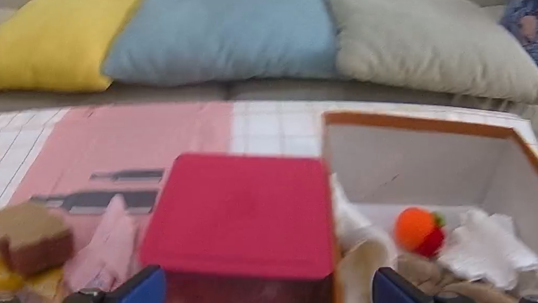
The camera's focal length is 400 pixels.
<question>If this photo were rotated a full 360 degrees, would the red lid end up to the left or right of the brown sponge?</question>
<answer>Right</answer>
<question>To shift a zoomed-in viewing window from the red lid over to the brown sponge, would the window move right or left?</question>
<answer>Left</answer>
